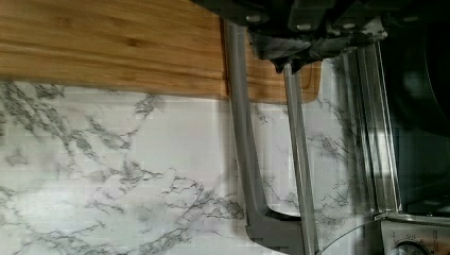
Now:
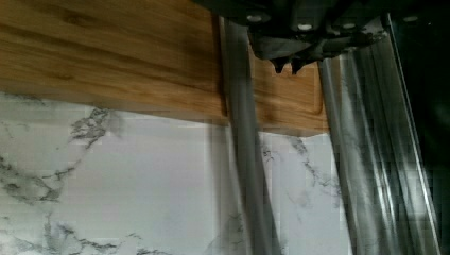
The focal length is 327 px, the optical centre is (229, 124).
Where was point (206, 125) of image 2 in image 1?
[217, 101]
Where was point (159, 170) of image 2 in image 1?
[186, 131]
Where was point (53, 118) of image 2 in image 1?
[124, 101]
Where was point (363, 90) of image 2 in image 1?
[349, 66]
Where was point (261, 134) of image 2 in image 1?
[258, 105]
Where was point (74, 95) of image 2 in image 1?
[135, 88]
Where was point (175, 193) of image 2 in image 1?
[196, 145]
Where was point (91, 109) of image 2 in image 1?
[145, 95]
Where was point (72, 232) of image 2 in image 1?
[137, 165]
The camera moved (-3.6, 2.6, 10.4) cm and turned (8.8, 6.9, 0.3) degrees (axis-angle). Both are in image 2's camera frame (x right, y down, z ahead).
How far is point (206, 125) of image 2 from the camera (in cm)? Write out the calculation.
In image 1: (217, 101)
Lens distortion: small
Without the rotation = (217, 101) rotated by (-8.8, -6.9, -0.3) degrees = (177, 152)
Shift in x = 177 - 206 = -29 px
Pixels from centre = 177 - 229 = -52 px
Depth = (focal length * move right - pixels from centre * move ahead) / shift = (327 * (-3.6) - (-52) * 10.4) / (-29) = (-1177.2 - (-540.8)) / (-29) = -636.4 / (-29) = 21.9 cm
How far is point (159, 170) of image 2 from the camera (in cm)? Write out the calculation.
In image 1: (186, 131)
Lens distortion: small
Without the rotation = (186, 131) rotated by (-8.8, -6.9, -0.3) degrees = (144, 183)
Shift in x = 144 - 159 = -15 px
Pixels from centre = 144 - 229 = -85 px
Depth = (focal length * move right - pixels from centre * move ahead) / shift = (327 * (-3.6) - (-85) * 10.4) / (-15) = (-1177.2 - (-884)) / (-15) = -293.2 / (-15) = 19.5 cm
